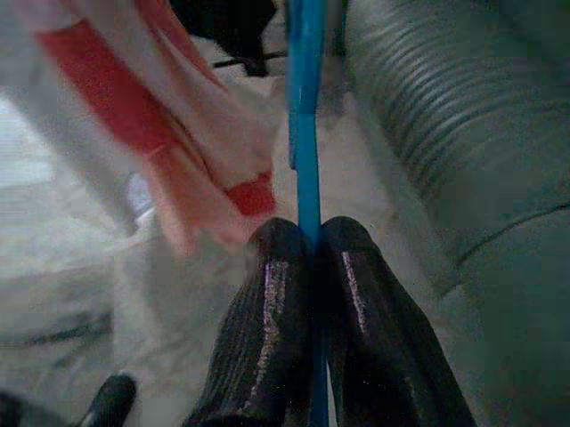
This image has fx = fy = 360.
(1) the camera and the point at (x=139, y=372) more than 100 cm apart?
Solution: no
(2) Please report the distance between the lens and the point at (x=256, y=243).
Solution: Looks like 7.8 cm.
(3) Given 6.6 cm, is the point at (x=311, y=238) nearer the camera than that?
Solution: no
(4) Quick one: depth of the point at (x=111, y=382)?
Solution: The point at (x=111, y=382) sits about 64.7 cm away.
(5) Guess how far the point at (x=301, y=83) is from the lens.
Solution: Its depth is about 9.6 cm.
(6) How far apart, point to point, are the point at (x=256, y=243) and the point at (x=311, y=238)?
Solution: I get 2.1 cm.
